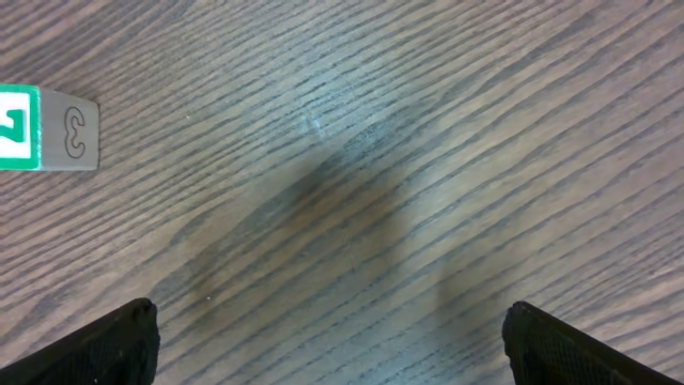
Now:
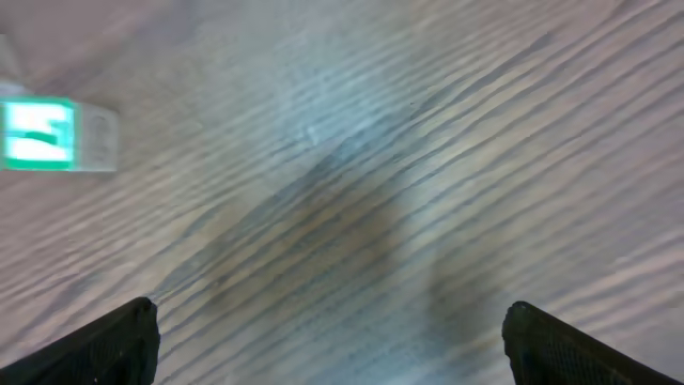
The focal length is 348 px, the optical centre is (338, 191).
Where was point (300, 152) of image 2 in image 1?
[305, 148]
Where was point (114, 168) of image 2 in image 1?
[93, 166]
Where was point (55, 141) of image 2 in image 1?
[20, 137]
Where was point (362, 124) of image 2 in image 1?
[375, 117]
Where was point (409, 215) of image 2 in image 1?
[427, 220]
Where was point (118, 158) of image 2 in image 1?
[97, 156]
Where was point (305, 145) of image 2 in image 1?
[310, 141]
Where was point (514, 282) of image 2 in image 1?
[543, 295]
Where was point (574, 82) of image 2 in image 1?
[615, 71]
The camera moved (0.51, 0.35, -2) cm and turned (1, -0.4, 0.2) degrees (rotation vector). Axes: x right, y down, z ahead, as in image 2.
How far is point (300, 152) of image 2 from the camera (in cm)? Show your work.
Same point in image 1: (305, 148)
Lens distortion: small
Corrected for the turn = (305, 148) rotated by (-1, 0.4, -0.2) degrees = (307, 154)
Shift in x = 307 - 300 = 7 px, too small to triangulate
Depth ≈ 17.2 cm
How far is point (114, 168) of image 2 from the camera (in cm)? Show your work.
Same point in image 1: (93, 166)
Lens distortion: small
Corrected for the turn = (93, 166) rotated by (-1, 0.4, -0.2) degrees = (97, 173)
Shift in x = 97 - 114 = -17 px
Pixels from centre = 97 - 338 = -241 px
Depth = (focal length · move right - pixels from centre · move ahead) / shift = (348 · 0.51 - (-241) · (-2)) / (-17) = (177.48 - 482) / (-17) = -304.52 / (-17) = 17.9 cm
